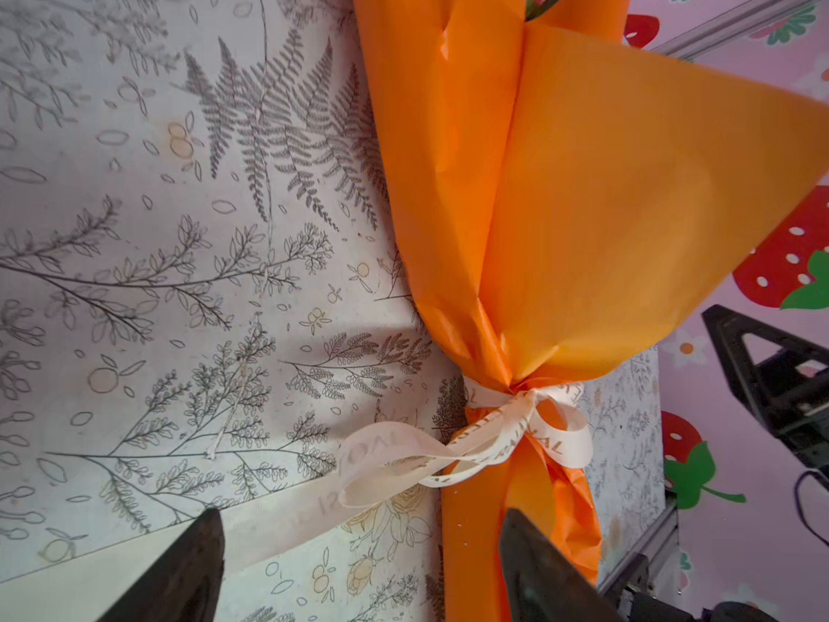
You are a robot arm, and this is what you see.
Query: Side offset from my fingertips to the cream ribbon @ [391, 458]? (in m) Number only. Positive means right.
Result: +0.013
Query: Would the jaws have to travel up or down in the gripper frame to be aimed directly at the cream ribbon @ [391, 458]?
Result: down
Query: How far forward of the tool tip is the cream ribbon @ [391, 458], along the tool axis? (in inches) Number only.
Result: 2.0
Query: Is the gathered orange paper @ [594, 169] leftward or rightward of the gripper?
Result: right
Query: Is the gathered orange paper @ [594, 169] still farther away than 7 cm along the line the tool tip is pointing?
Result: Yes.
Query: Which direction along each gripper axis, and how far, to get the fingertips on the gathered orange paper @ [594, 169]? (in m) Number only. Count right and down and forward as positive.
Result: +0.110, -0.069, +0.117
